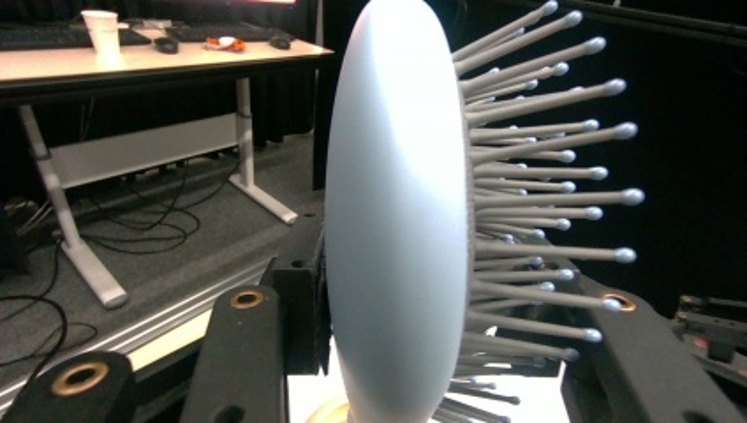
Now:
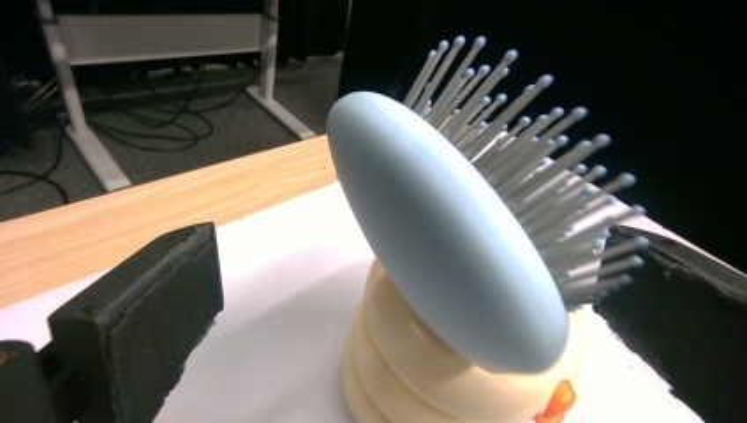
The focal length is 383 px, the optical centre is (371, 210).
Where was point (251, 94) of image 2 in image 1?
[233, 183]
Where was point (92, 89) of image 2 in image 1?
[83, 200]
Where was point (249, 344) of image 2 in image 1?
out of view
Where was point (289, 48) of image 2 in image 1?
[266, 131]
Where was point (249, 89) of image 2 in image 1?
[231, 178]
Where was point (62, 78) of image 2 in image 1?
[56, 202]
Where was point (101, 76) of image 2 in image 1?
[91, 188]
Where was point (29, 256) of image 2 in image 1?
out of view
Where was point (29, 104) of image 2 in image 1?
[25, 228]
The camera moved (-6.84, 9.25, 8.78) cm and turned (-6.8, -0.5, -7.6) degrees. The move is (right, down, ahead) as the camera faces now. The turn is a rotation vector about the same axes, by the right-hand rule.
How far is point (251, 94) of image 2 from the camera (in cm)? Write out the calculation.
Same point in image 1: (233, 183)
Lens distortion: small
Corrected for the turn = (233, 183) rotated by (6.8, 0.5, 7.6) degrees = (242, 119)
Shift in y = 119 − 94 = 25 px
Pixels from centre = 119 − 210 = -91 px
Depth = (focal length × move down − pixels from centre × move ahead) / shift = (383 × 9.25 − (-91) × 8.78) / 25 = (3542.75 − (-798.98)) / 25 = 4341.73 / 25 = 173.7 cm
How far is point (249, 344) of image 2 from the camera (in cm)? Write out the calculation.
Same point in image 1: out of view, so can't triangulate
Estimated depth ≈ 23.0 cm
